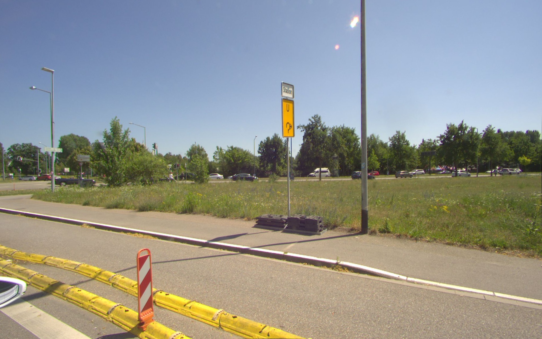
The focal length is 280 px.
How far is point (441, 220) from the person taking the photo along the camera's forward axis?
707cm

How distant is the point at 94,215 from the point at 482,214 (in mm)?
12621

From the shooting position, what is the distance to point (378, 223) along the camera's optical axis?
695 cm

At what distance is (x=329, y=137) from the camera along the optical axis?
148 ft

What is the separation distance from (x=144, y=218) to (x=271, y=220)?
15.2ft

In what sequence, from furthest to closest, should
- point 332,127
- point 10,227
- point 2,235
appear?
point 332,127, point 10,227, point 2,235

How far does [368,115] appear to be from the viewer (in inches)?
254

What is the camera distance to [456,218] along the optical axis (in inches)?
271

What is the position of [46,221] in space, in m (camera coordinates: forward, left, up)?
(9.47, 7.69, -1.54)

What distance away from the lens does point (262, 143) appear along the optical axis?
70942 mm

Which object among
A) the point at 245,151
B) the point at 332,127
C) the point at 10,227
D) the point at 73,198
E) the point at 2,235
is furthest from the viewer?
the point at 245,151

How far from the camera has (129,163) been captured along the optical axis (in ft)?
84.5

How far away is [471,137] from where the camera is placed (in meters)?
52.1

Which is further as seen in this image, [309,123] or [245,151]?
[245,151]

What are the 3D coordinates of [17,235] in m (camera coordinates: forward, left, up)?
(7.20, 6.59, -1.52)

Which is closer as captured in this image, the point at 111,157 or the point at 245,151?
the point at 111,157

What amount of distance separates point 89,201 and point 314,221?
38.1 feet

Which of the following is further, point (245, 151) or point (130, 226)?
point (245, 151)

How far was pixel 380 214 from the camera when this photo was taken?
8.71 metres

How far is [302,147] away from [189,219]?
37.3 m

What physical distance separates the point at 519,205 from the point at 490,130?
205ft

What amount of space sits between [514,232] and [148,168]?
27238 mm

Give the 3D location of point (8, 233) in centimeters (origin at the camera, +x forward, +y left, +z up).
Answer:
(752, 712, -154)
